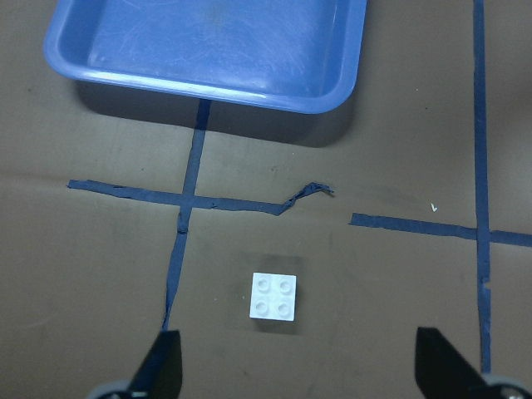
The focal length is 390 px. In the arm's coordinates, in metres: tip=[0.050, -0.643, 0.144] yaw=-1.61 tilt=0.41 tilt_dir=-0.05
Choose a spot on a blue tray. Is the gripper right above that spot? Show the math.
Blue tray: at (279, 54)
Where the gripper would land: (284, 329)
Offset right in the picture ~ 0.004 m
Offset up in the picture ~ 0.237 m
Picture right, in the arm's axes = (cos(yaw), sin(yaw)) = (cos(-1.61), sin(-1.61)) = (-0.039, -0.999)
Picture up, in the arm's axes = (-sin(yaw), cos(yaw)) = (0.999, -0.039)
Move = offset right * picture right + offset up * picture up = 0.004 * (-0.039, -0.999) + 0.237 * (0.999, -0.039) = (0.237, -0.013) m
Goal = tip + move = (0.050, -0.643) + (0.237, -0.013) = (0.287, -0.656) m
Distance to move = sqrt(0.237**2 + (-0.013)**2) = 0.237 m
Lined up (within 0.02 m)? 0.237 >= 0.02, so no
